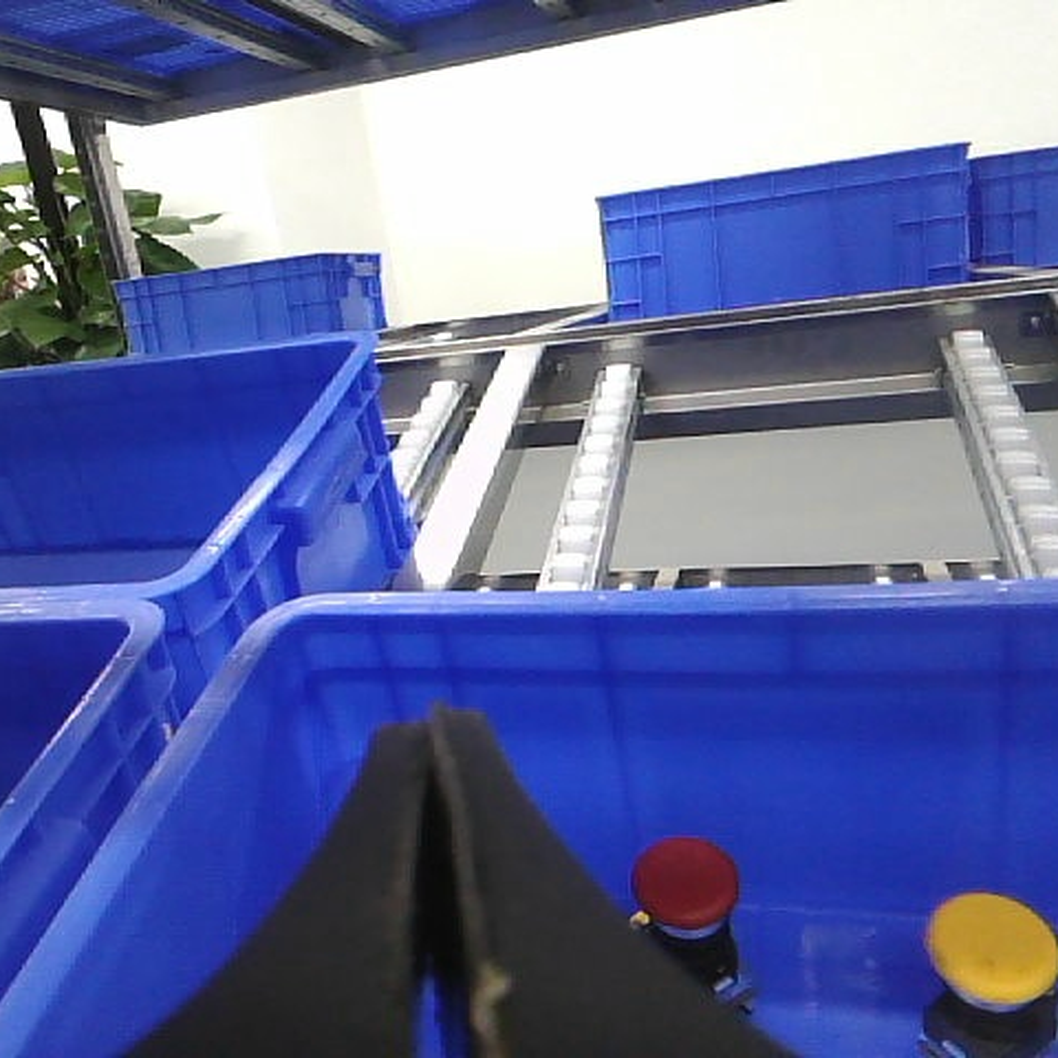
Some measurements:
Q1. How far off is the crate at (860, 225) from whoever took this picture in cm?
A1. Around 131.8 centimeters.

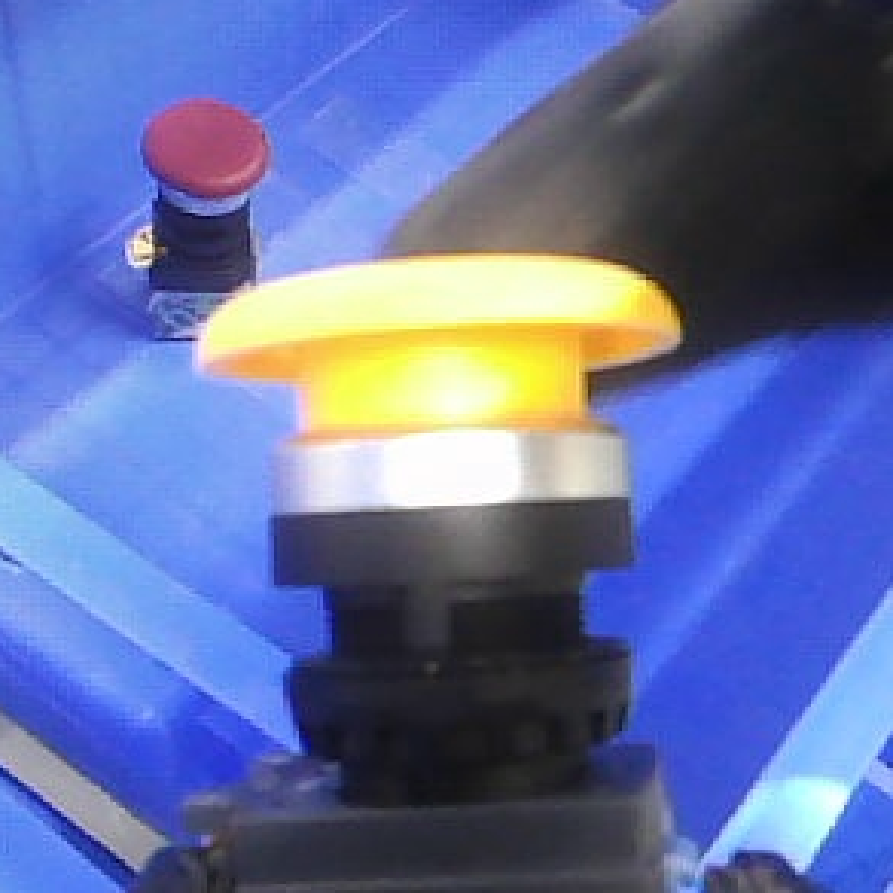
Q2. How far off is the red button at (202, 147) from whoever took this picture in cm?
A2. Around 45.3 centimeters.

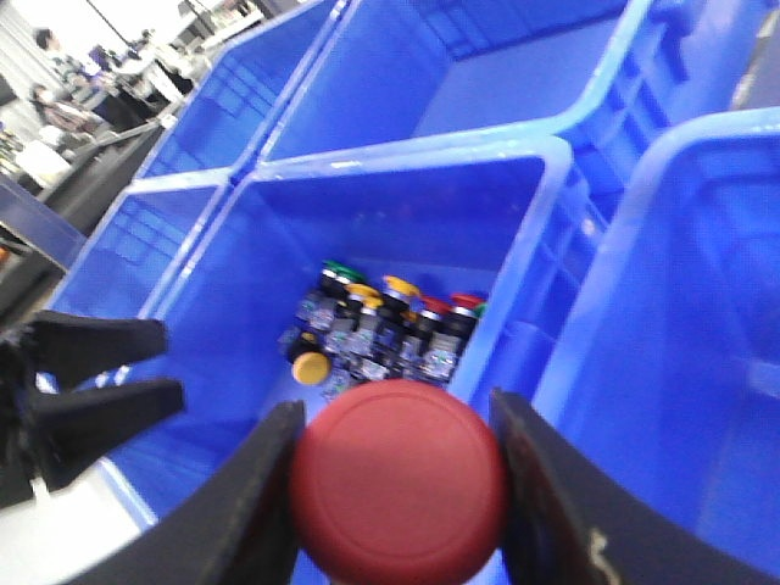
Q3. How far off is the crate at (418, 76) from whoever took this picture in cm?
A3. Around 79.2 centimeters.

